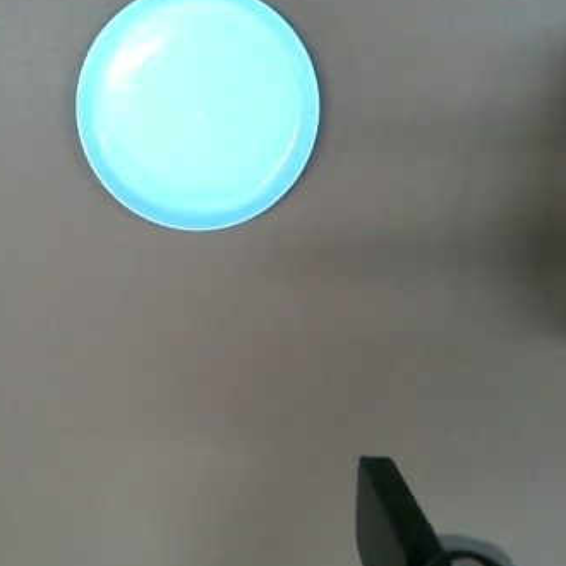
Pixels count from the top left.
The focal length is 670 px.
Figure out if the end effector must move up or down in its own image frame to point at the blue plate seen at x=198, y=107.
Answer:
up
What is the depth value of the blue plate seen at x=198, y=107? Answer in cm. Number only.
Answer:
51.4
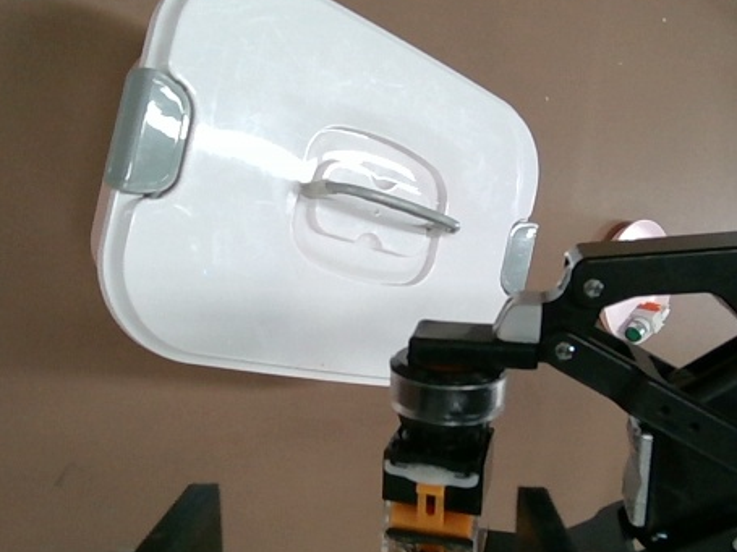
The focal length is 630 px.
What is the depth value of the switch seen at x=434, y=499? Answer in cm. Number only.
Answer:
20.9
